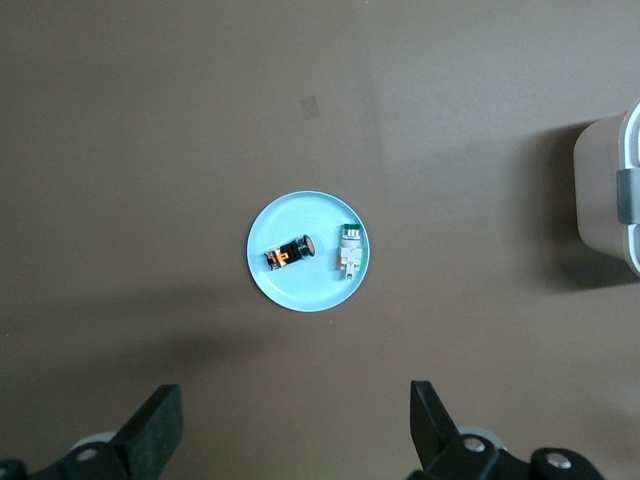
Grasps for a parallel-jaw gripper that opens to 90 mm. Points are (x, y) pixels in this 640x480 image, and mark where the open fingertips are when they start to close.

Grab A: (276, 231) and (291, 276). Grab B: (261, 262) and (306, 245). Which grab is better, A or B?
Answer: A

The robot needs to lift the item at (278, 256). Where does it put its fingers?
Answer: [[284, 236], [297, 266]]

